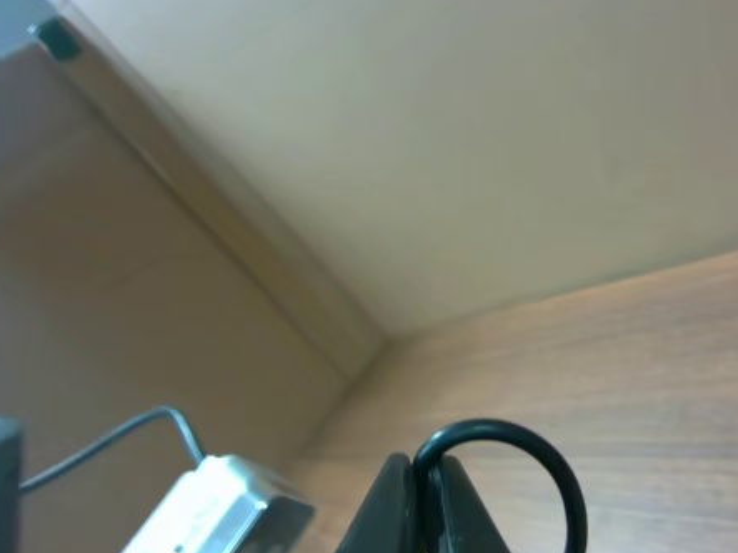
Camera distance of the surface at 9,194? Reply in plain English. -> The surface at 9,194 is at a depth of 837 millimetres.
i need the depth for the surface at 570,14
Reply in plain English. -> The distance from the camera to the surface at 570,14 comes out to 439 millimetres.
Which has more distance from the camera: the surface at 558,525 or the surface at 239,212? Reply in plain English. -> Checking the surface at 239,212 against the surface at 558,525, the farther from the camera turns out to be the surface at 239,212.
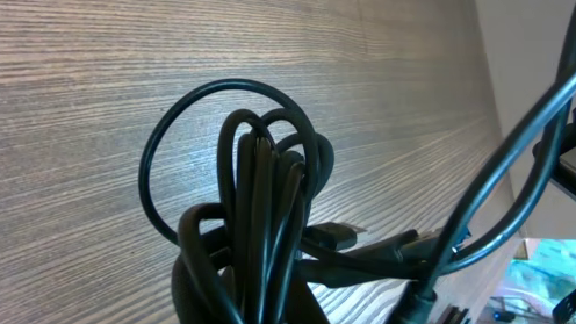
Camera distance of the surface at 299,283? Reply in plain English. -> The surface at 299,283 is at a depth of 81 millimetres.
i need the depth for the surface at 23,267
Reply in plain English. -> The distance from the camera to the surface at 23,267 comes out to 174 millimetres.
Which has more distance from the camera: the surface at 382,141 or the surface at 70,48? Reply in plain English. -> Checking the surface at 70,48 against the surface at 382,141, the farther from the camera turns out to be the surface at 382,141.
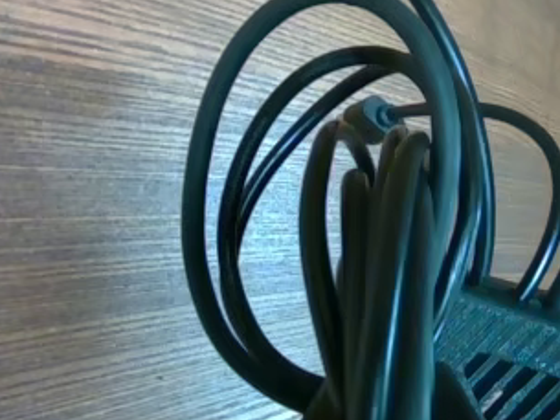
Camera distance of the surface at 140,268? Reply in plain English. -> The surface at 140,268 is at a depth of 214 millimetres.
i need the depth for the surface at 48,85
Reply in plain English. -> The distance from the camera to the surface at 48,85 comes out to 189 millimetres.
Which has more distance from the camera: the surface at 478,307 or the surface at 116,118? Reply in plain English. -> Checking the surface at 116,118 against the surface at 478,307, the farther from the camera turns out to be the surface at 116,118.
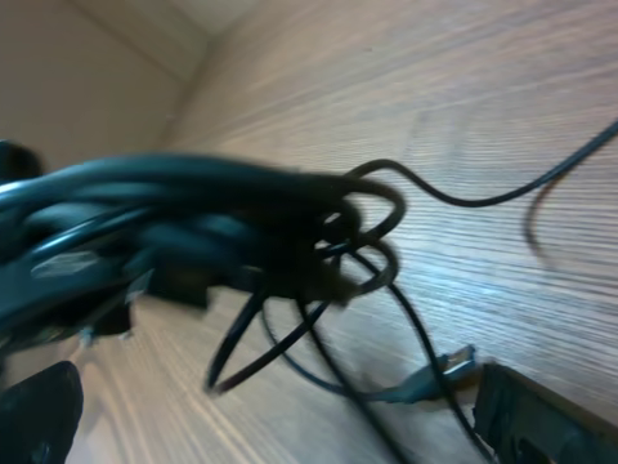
Camera distance of the surface at 569,342? Reply in plain English. -> The surface at 569,342 is at a depth of 160 millimetres.
i need the depth for the surface at 374,110
Reply in plain English. -> The distance from the camera to the surface at 374,110 comes out to 313 millimetres.
Which has more distance from the camera: the surface at 377,348 or the surface at 52,312? Reply in plain English. -> Checking the surface at 52,312 against the surface at 377,348, the farther from the camera turns out to be the surface at 377,348.
